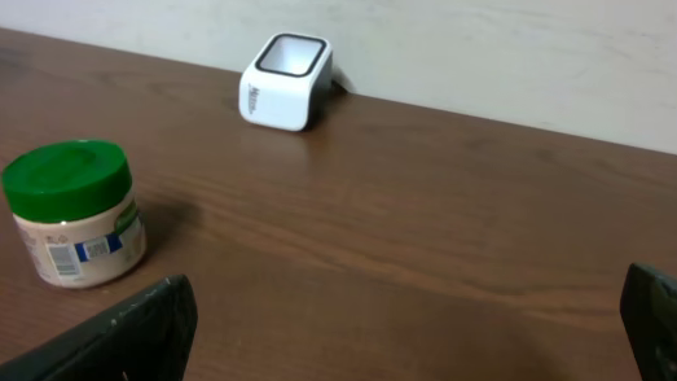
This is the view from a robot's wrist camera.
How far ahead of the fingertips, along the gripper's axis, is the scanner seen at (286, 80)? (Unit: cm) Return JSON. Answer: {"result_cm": 40.6}
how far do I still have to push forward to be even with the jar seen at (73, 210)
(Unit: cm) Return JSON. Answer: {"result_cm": 14.4}
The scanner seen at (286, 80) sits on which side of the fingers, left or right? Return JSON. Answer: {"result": "left"}
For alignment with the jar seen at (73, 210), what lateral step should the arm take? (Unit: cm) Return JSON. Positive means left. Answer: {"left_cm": 20.3}
